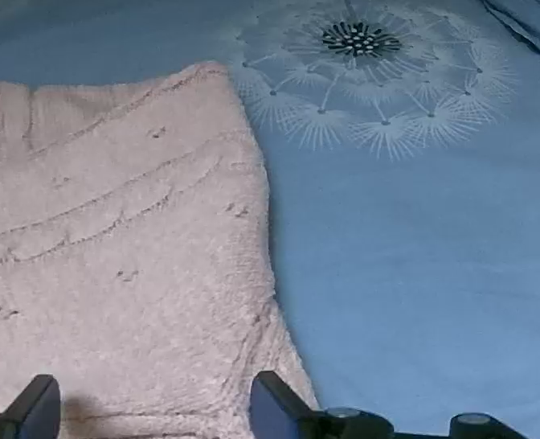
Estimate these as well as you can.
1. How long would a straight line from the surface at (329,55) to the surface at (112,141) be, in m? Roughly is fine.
approx 0.14 m
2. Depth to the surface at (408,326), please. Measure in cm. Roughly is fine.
Maybe 20 cm.
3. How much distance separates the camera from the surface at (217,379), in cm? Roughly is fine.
Its depth is about 17 cm.
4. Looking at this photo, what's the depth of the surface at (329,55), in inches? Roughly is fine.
The surface at (329,55) sits about 13 in away.
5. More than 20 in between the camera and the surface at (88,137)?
No.
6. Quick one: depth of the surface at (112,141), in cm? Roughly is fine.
That's 27 cm.
